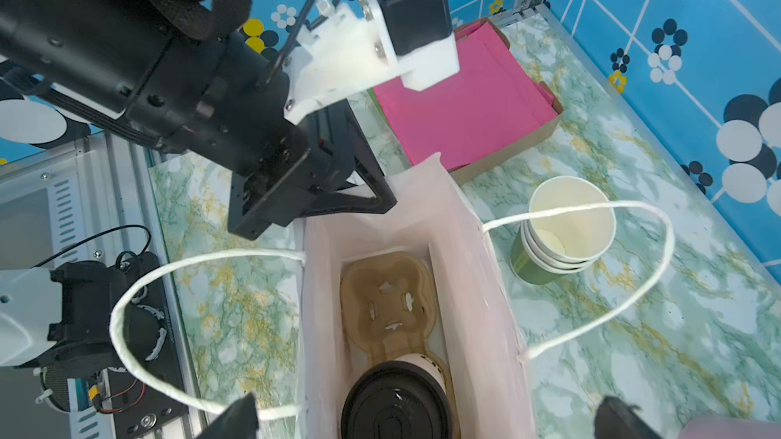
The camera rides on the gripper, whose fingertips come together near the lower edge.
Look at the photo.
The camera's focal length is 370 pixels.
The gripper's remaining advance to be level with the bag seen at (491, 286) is 12.3 cm.
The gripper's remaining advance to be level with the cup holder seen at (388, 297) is 31.5 cm.
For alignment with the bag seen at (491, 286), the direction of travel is right.
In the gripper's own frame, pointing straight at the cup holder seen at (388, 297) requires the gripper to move down.
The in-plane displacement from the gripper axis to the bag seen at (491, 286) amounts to 4.6 cm to the right and 5.5 cm down.
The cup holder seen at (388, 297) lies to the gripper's left.
